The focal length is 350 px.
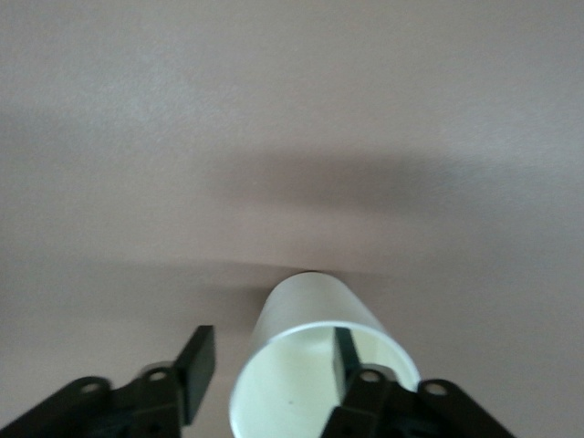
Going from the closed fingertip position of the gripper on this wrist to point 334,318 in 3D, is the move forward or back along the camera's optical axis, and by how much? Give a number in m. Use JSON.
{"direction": "back", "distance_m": 0.025}

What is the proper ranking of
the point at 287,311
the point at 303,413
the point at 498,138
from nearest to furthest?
the point at 287,311 → the point at 303,413 → the point at 498,138

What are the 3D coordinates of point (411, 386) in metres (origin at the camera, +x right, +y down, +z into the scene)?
(0.048, 0.067, 0.144)

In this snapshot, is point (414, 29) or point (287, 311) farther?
point (414, 29)

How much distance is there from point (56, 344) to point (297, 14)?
24.1cm

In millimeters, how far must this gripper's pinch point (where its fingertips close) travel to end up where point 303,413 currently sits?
40

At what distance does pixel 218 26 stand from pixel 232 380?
0.209 metres

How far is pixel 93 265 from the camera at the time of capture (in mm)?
208

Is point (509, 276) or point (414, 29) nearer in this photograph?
point (414, 29)

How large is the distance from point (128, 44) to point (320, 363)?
8.18 inches

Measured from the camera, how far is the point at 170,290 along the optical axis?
214 mm

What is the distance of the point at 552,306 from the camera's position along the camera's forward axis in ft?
0.746

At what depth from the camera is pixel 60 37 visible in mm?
181

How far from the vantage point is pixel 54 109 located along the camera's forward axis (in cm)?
18.8

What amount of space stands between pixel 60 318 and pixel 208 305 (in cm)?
9.1

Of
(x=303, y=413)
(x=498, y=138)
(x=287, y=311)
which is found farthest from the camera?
(x=498, y=138)

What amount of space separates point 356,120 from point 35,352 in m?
0.241

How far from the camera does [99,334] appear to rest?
0.218 m

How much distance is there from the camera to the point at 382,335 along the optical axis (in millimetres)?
138

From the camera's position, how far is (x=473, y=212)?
0.211m

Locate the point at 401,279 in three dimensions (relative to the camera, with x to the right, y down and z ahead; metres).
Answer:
(0.066, 0.035, 0.219)

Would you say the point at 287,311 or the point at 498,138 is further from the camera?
the point at 498,138

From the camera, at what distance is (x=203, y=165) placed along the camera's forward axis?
19.8 centimetres

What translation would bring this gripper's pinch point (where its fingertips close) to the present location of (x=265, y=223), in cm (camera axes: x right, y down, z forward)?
(-0.7, -6.2, 4.3)

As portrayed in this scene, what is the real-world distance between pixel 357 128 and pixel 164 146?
107mm

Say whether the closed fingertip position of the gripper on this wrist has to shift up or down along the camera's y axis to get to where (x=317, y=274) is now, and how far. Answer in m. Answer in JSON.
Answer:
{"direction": "up", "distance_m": 0.032}

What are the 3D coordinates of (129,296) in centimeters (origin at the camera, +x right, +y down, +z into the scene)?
(-10.1, 4.4, 21.4)
